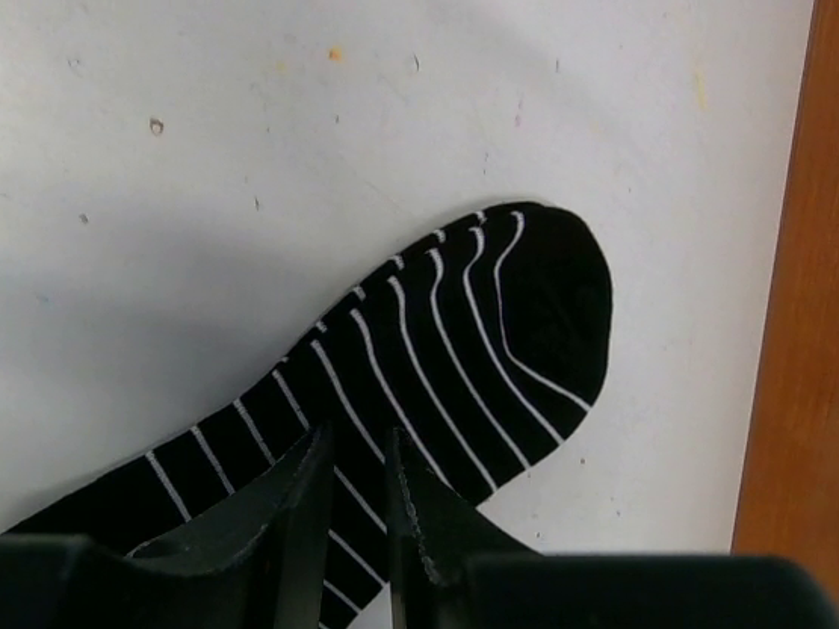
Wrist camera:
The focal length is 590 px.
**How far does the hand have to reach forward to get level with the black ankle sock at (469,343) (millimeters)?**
26

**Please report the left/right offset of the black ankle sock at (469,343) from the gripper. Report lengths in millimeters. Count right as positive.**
30

